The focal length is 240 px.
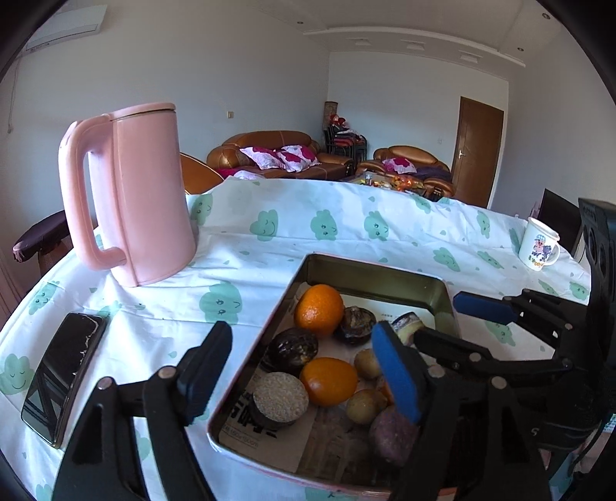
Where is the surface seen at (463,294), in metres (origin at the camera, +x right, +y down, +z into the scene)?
(0.128, 0.024, 0.153)

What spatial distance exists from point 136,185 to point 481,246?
0.599m

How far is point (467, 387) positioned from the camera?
6.5 cm

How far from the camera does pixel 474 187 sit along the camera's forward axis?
3272 millimetres

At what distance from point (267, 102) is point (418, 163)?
257.4 cm

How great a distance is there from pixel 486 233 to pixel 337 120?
14.080 ft

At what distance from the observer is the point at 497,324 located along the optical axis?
212 millimetres

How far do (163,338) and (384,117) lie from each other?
15.494 ft

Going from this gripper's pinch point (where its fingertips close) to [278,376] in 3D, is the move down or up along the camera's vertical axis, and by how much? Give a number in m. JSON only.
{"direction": "down", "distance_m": 0.036}

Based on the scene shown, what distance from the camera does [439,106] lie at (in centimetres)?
295.6

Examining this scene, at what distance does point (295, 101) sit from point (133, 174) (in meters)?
3.984

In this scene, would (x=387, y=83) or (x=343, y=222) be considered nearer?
(x=343, y=222)

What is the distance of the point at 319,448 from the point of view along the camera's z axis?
0.120 meters

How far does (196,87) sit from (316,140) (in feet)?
8.825

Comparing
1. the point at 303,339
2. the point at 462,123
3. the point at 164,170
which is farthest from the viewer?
the point at 462,123

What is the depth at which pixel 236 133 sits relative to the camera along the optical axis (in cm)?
256.5

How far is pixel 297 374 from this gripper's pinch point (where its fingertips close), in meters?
0.048

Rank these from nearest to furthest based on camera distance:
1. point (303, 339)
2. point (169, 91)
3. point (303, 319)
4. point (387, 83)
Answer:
point (303, 339) → point (303, 319) → point (169, 91) → point (387, 83)

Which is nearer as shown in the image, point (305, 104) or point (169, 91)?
point (169, 91)

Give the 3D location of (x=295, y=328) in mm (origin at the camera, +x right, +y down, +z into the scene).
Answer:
(-5, 48, 169)

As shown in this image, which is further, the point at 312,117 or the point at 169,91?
the point at 312,117

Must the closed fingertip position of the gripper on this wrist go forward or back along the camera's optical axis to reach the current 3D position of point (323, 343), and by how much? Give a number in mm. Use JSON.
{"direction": "forward", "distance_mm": 67}

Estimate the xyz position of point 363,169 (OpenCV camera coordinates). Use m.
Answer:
(0.952, -1.437, 3.322)

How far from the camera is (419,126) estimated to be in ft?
10.983

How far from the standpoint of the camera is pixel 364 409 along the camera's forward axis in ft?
0.414

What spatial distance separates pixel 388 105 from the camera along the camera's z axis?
3.441 meters

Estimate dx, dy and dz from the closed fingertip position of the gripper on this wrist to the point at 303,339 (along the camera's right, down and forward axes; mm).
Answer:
(2, 18, 29)
